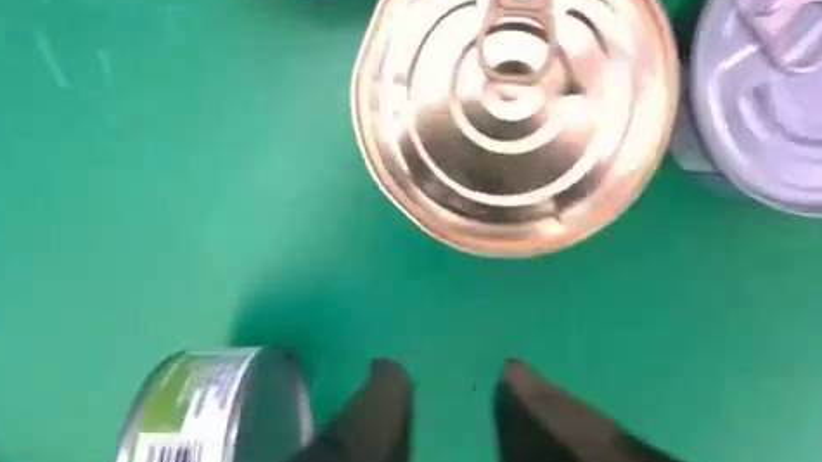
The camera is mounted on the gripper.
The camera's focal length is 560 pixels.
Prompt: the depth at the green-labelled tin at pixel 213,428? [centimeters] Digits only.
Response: 13.7

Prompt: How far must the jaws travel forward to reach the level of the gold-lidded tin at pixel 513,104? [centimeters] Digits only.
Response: 6.2

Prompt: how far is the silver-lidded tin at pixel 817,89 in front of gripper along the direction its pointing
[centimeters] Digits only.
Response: 6.9

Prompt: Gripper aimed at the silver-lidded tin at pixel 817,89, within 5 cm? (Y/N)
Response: N

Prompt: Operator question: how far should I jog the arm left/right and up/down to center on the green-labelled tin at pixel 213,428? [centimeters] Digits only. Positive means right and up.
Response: (-5.5, -2.3)

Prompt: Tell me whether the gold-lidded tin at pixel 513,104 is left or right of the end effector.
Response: right

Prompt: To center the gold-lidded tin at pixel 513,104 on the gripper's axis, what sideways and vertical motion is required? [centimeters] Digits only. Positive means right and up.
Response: (2.1, 5.2)

